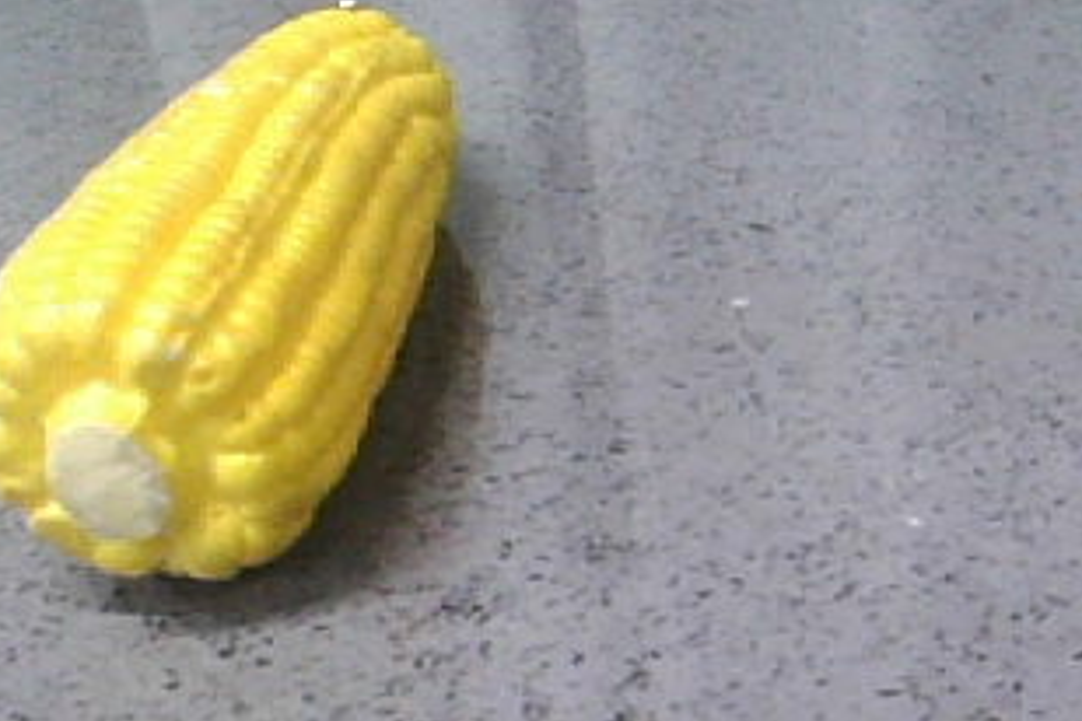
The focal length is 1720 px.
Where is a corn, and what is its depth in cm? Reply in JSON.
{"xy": [180, 351], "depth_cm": 21.9}
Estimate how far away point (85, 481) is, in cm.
22.1
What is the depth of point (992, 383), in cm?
29.1
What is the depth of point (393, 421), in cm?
28.6
